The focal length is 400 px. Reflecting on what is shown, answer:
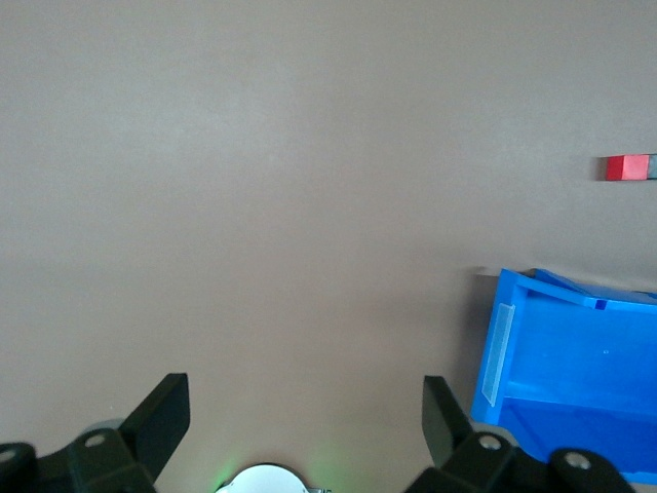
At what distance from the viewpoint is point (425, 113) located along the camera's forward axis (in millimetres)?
581

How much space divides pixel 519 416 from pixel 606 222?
0.326 metres

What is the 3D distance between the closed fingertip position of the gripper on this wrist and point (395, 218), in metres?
0.471

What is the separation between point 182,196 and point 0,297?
0.358 m

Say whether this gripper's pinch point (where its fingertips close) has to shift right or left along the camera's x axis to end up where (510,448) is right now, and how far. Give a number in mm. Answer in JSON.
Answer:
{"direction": "right", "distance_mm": 57}

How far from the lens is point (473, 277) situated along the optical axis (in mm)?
619

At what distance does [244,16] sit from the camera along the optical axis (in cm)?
56.7

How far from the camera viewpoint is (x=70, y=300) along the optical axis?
651mm

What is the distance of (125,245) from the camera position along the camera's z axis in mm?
632

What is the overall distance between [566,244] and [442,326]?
0.225 meters

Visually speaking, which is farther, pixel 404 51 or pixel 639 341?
pixel 639 341

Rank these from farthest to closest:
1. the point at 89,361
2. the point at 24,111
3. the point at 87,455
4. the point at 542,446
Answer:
the point at 89,361, the point at 24,111, the point at 542,446, the point at 87,455

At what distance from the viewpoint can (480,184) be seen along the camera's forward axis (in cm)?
59.5

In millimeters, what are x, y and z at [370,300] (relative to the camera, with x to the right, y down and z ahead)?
(61, 78, 632)

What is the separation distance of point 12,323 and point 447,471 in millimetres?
803

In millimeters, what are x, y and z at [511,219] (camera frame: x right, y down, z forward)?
(273, -48, 602)

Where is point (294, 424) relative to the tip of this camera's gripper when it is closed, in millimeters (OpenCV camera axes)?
(-54, 233, 510)

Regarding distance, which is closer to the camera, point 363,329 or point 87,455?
point 87,455

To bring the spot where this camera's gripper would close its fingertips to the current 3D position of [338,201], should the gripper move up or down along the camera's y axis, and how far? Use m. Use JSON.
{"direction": "up", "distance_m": 0.137}

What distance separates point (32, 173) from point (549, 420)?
89.6cm

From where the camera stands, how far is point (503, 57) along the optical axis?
1.849 feet

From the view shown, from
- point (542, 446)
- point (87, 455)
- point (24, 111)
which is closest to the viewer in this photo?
point (87, 455)

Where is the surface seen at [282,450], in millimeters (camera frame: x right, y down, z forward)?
(-84, 344, 683)

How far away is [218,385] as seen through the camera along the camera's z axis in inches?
26.25

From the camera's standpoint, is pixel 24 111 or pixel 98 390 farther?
pixel 98 390

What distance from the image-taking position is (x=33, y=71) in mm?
591

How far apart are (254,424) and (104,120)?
1.785ft
